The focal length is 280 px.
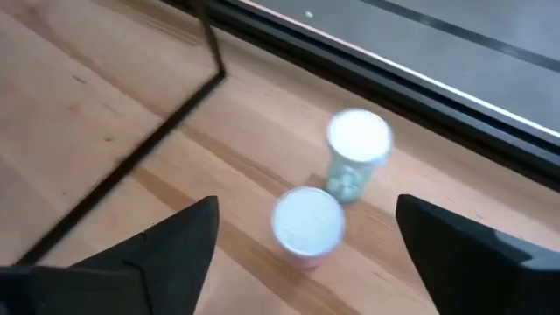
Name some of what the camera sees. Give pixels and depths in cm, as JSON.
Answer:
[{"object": "white cap", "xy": [305, 222], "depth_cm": 10.6}]

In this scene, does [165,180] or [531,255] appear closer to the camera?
[531,255]

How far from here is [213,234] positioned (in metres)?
0.098

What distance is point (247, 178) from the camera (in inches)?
7.06

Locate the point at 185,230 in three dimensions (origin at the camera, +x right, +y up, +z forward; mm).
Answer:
(-27, -20, 76)

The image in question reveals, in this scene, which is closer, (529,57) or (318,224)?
(318,224)

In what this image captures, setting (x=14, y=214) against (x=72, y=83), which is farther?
(x=72, y=83)

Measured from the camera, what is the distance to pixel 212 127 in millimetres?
199

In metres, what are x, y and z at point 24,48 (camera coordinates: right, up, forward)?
(-0.231, 0.095, 0.247)

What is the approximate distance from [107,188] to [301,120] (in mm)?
135

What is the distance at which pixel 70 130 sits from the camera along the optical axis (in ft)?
0.670

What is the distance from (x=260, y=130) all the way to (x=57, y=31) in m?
0.223

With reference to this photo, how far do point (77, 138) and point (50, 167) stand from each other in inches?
0.99

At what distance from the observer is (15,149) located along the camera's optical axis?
199 millimetres

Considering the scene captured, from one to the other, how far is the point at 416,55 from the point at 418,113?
0.059 metres

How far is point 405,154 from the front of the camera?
0.595 ft

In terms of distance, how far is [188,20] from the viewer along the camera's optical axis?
0.831ft

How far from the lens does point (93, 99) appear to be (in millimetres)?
217
